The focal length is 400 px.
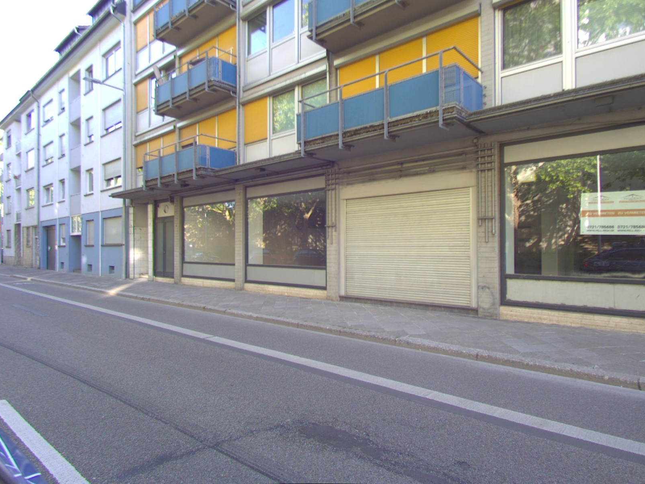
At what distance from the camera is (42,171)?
28.4 m

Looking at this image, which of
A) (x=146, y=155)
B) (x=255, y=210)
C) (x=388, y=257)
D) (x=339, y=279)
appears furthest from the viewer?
(x=146, y=155)

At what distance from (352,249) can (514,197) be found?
386cm

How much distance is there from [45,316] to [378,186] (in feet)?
27.6

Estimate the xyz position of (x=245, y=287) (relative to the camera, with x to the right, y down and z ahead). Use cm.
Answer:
(-249, 143, 1303)

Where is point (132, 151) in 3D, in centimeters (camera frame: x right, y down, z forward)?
(-881, -409, 1851)

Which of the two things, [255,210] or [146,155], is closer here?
[255,210]

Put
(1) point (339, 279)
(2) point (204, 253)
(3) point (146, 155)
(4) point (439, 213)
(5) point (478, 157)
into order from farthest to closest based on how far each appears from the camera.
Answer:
(2) point (204, 253)
(3) point (146, 155)
(1) point (339, 279)
(4) point (439, 213)
(5) point (478, 157)

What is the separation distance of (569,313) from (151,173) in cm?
1317

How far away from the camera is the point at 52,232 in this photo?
91.1 ft

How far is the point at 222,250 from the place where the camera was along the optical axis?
17.2 meters

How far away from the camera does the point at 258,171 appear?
1120 cm

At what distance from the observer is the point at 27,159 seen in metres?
31.4

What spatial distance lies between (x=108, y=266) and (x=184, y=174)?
405 inches

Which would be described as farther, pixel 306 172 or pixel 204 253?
pixel 204 253

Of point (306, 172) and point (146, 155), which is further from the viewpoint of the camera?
point (146, 155)

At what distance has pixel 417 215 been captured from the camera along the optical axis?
9066mm

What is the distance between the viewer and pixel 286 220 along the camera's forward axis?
20.1 m

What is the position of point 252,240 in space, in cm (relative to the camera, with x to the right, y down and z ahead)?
(-231, -5, 1334)

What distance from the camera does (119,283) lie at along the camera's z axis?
17513 mm

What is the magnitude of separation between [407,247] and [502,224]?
2.11m

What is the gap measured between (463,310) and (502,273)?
1085 millimetres

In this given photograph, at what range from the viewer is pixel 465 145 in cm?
824
